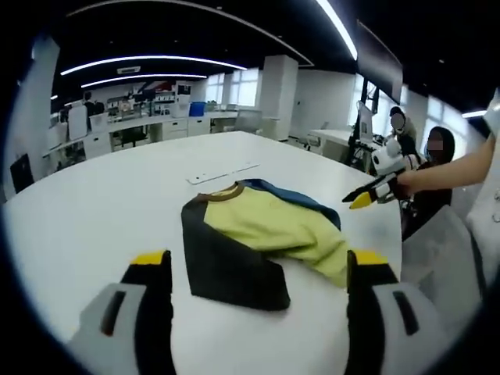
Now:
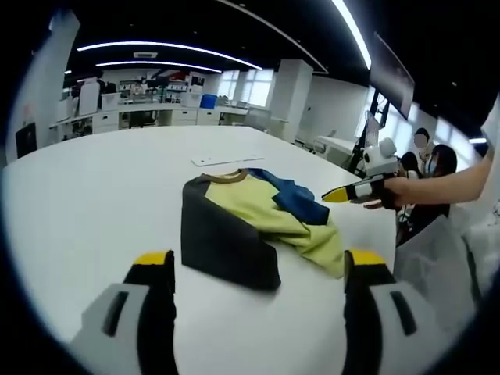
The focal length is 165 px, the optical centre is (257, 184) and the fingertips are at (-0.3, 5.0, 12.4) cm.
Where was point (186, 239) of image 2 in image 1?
[191, 268]
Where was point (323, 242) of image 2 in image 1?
[330, 252]
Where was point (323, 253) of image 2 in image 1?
[330, 264]
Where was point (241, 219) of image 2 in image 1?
[242, 242]
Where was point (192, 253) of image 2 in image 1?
[199, 281]
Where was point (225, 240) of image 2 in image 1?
[229, 266]
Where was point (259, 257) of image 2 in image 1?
[265, 277]
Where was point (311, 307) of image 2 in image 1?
[321, 321]
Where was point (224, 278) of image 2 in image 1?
[233, 303]
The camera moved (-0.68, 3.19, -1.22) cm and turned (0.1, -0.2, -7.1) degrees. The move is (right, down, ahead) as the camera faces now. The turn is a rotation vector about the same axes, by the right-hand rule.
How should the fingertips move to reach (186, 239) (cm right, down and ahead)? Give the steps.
Same point in image 1: (191, 268)
Lens distortion: too large to triangulate
Depth ≈ 22.6 cm
Right of the camera ≈ -10.9 cm
Down from the camera ≈ 8.4 cm
Offset = (right, down, depth) − fingertips = (-10.9, 8.4, 22.6) − (-0.3, 5.0, 12.4) = (-10.6, 3.4, 10.2) cm
Between the fingers? no
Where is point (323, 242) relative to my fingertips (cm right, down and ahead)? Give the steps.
Same point in image 1: (330, 252)
Lens distortion: too large to triangulate
Depth ≈ 24.4 cm
Right of the camera ≈ 10.8 cm
Down from the camera ≈ 9.6 cm
Offset = (right, down, depth) − fingertips = (10.8, 9.6, 24.4) − (-0.3, 5.0, 12.4) = (11.1, 4.6, 12.0) cm
Between the fingers? no
